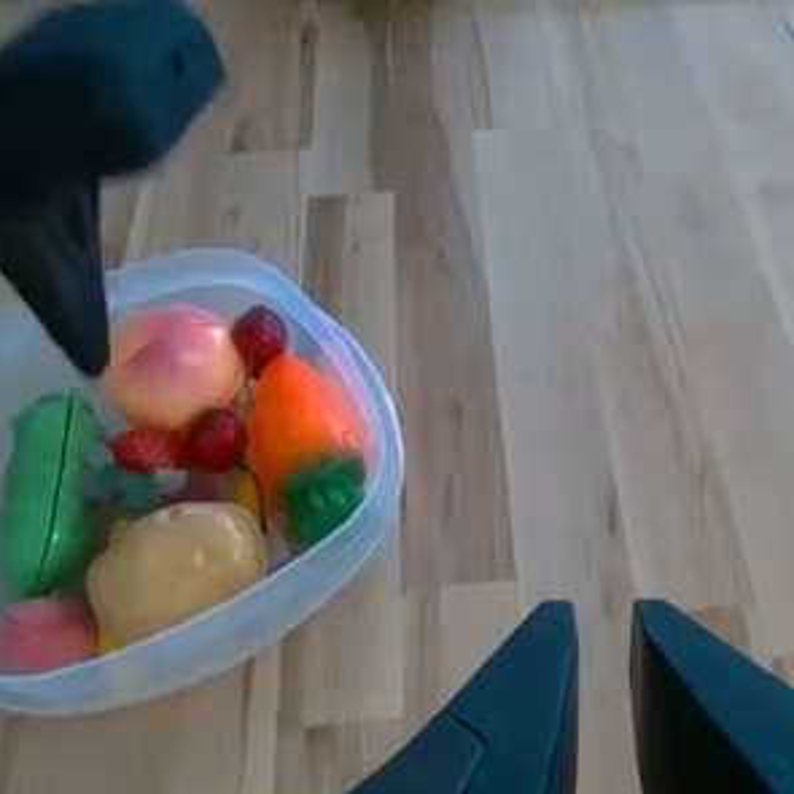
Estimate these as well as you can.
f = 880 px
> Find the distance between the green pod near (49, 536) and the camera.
approx. 30.6 centimeters
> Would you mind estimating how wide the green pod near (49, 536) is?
approx. 3.0 centimeters
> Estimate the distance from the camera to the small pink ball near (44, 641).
approx. 28.5 centimeters
